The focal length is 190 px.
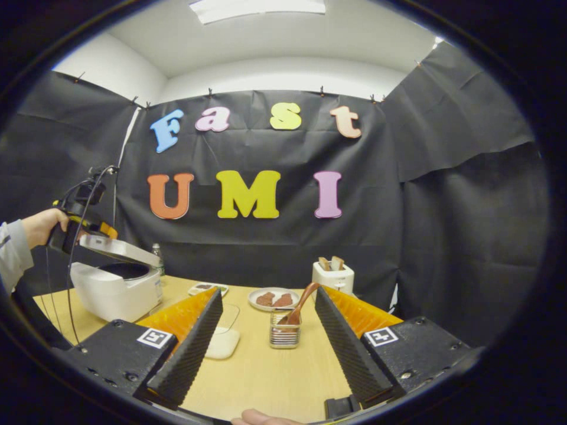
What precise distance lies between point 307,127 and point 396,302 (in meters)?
1.395

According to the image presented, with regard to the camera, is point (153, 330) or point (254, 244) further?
point (254, 244)

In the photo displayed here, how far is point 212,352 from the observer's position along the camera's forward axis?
0.301 metres

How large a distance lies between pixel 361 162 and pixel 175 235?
48.67 inches

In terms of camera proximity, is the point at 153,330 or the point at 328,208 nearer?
the point at 153,330

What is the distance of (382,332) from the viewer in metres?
0.067

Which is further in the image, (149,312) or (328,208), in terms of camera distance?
(328,208)

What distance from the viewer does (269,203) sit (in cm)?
107.8

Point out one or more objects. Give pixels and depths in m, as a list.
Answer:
- chopstick holder (285,337): 0.363 m

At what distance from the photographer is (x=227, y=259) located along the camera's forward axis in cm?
104.9

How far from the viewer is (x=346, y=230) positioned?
1047mm

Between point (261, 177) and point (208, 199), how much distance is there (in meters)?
0.344

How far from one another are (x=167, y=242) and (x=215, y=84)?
4.805ft

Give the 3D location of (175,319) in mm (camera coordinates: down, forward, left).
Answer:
(73, 83, 63)

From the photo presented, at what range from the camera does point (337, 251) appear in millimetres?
1046

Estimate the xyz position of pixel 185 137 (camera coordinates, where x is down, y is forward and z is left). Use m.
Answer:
(-0.555, 1.022, 0.619)

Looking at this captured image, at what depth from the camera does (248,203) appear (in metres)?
1.073

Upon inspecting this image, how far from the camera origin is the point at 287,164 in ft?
3.493
